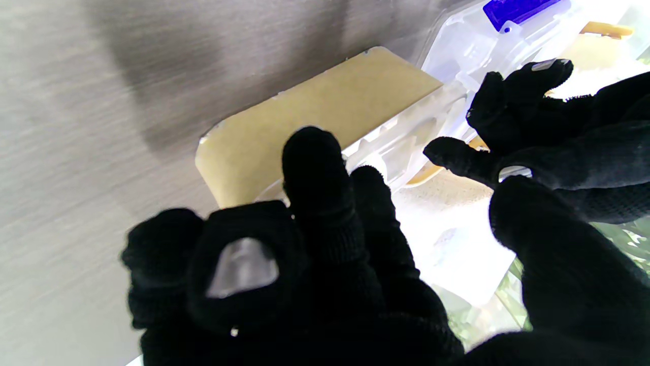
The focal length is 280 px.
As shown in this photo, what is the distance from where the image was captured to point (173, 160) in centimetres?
13.6

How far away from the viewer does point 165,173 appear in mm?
138

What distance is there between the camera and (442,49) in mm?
228

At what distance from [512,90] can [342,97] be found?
0.109m

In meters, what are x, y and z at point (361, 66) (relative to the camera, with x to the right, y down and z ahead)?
(0.018, -0.071, 0.172)

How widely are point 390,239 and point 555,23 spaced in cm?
23.8

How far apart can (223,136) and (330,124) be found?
53 mm

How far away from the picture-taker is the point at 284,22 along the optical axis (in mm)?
124

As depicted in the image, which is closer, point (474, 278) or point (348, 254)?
point (348, 254)

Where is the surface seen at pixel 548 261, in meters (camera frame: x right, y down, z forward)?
(0.050, 0.019, 0.064)

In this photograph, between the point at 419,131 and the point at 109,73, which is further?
the point at 419,131

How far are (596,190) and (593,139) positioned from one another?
3.5cm

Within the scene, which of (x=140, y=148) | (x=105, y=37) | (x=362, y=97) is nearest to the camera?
(x=105, y=37)

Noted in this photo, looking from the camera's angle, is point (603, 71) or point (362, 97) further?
point (603, 71)

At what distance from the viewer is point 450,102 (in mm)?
167

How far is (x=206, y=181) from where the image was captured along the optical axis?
0.476ft

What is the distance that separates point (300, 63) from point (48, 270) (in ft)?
0.524

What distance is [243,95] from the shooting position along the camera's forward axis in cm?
13.7

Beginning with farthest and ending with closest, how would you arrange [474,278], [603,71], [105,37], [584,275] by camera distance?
[603,71] → [474,278] → [105,37] → [584,275]

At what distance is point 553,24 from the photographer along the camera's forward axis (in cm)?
21.4

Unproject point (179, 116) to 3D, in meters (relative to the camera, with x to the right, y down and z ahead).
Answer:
(-0.066, -0.028, 0.121)

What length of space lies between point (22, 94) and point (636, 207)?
25.8 centimetres

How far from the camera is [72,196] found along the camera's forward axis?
0.112m
